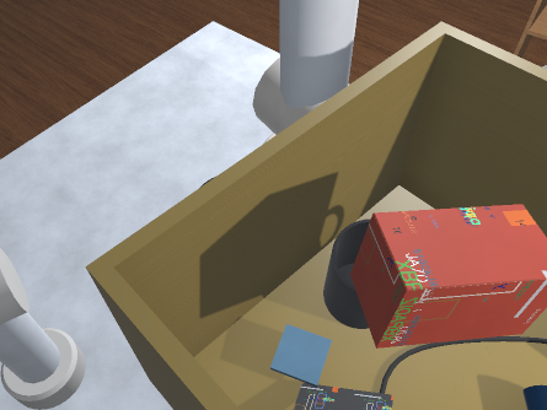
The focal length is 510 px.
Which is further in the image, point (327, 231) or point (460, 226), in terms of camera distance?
point (327, 231)

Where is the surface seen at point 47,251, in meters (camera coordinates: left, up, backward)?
(0.277, -0.056, -0.603)

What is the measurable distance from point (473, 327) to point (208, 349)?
0.858 ft

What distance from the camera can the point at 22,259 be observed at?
0.59 metres

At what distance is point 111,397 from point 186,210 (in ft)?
0.82

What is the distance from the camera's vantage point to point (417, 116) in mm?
569

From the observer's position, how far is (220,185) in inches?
14.88

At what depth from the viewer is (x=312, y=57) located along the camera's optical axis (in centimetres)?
49.7

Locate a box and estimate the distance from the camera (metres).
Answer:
(455,274), 0.355 metres

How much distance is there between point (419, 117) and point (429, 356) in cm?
25.6

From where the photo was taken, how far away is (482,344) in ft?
1.74

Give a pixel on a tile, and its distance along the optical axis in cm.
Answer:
[301, 355], 49.3 cm

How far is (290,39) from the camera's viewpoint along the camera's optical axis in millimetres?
496

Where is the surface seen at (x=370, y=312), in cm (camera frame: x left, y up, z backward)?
(-7.6, -8.5, -40.4)

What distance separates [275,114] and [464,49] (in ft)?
0.65

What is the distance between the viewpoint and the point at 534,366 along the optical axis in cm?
51.6

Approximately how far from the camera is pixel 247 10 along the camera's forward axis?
2.33 m
